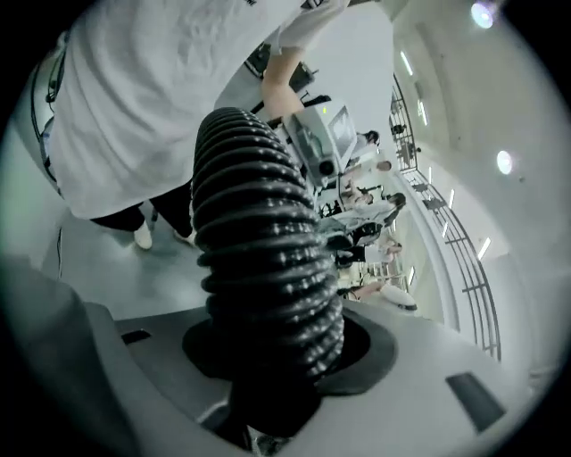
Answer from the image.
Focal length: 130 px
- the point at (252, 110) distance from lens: 1.49 m.
